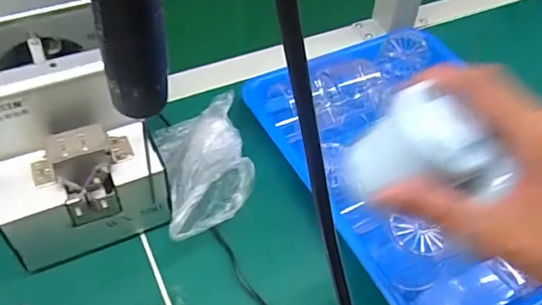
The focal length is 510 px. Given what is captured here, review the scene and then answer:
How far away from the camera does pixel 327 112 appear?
521 millimetres

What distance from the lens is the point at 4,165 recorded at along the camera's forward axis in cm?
38.9

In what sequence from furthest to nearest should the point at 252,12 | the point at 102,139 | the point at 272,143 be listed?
the point at 252,12 > the point at 272,143 > the point at 102,139

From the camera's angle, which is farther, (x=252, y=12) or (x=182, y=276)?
(x=252, y=12)

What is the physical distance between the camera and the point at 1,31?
408 mm

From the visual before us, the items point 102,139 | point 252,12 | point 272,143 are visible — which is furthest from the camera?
point 252,12

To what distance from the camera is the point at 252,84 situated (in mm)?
532

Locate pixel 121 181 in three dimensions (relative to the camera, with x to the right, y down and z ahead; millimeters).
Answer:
(-115, 23, 392)

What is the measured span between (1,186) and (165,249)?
138 millimetres

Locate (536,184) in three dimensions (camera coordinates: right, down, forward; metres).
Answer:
(0.132, 0.016, 0.254)

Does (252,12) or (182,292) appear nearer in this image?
(182,292)

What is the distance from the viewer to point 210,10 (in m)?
1.026

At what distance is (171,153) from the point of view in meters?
0.479

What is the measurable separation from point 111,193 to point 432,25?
24.56 inches

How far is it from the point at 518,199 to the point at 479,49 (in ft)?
2.004

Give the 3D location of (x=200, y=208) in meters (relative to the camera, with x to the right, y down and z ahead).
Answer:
(-0.062, 0.049, 0.452)

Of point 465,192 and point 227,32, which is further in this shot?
point 227,32

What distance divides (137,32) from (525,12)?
68.0 cm

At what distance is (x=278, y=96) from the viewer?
20.54 inches

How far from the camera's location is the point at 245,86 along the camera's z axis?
533 mm

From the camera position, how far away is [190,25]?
1.047m

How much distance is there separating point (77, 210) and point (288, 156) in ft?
0.630

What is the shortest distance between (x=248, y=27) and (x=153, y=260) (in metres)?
0.680
